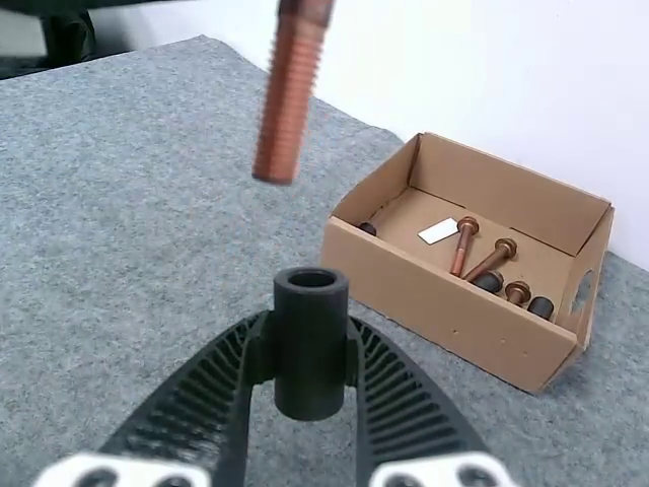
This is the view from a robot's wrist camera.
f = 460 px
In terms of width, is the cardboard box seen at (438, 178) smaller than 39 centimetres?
Yes.
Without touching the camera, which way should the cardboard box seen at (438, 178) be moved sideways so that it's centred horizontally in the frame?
left
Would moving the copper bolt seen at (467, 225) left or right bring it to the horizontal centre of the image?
left
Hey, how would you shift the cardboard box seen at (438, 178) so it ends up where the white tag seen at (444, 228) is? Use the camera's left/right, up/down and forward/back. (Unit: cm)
right: 0.0, down: 5.4 and back: 2.5
